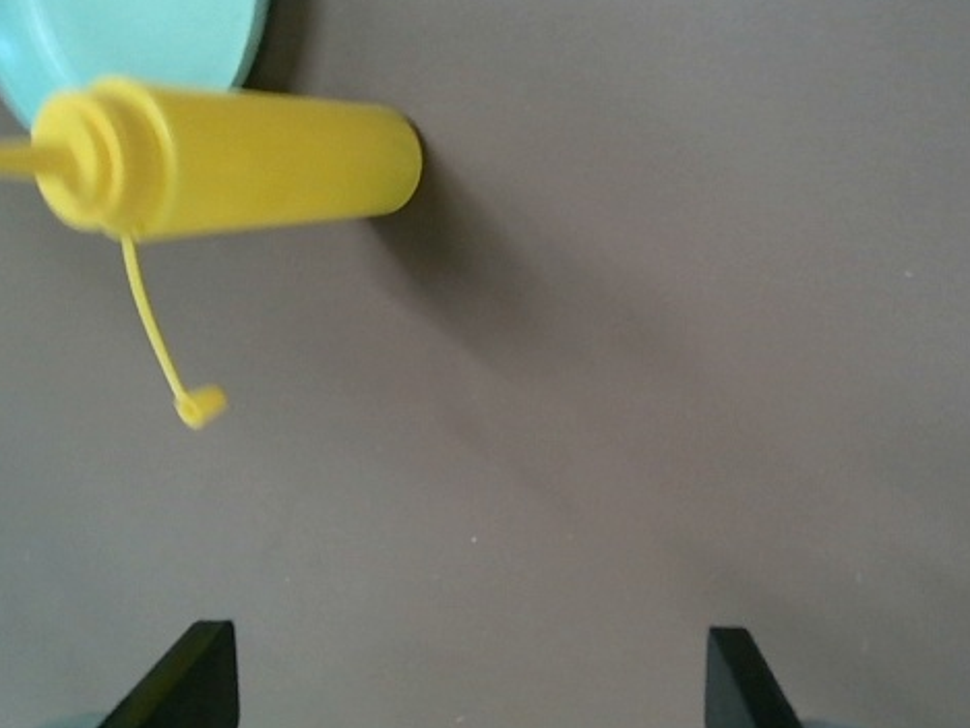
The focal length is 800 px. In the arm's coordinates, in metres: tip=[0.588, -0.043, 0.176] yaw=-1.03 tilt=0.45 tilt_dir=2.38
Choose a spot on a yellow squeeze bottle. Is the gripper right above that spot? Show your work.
Yellow squeeze bottle: pixel (135, 162)
Going straight down, the gripper lands at: (687, 408)
Error right in the image ≈ -0.123 m
Error up in the image ≈ 0.097 m
Image right, in the arm's axes = (cos(yaw), sin(yaw)) = (cos(-1.03), sin(-1.03)) = (0.515, -0.857)
Image up, in the arm's axes = (-sin(yaw), cos(yaw)) = (0.857, 0.515)
Move = error right × image right + error up × image up = -0.123 × (0.515, -0.857) + 0.097 × (0.857, 0.515) = (0.020, 0.155) m
New position = tip + move = (0.588, -0.043) + (0.020, 0.155) = (0.608, 0.112) m
Length of the move = √(0.020² + 0.155²) = 0.156 m
Lined up (within 0.02 m)? 0.156 ≥ 0.02, so no
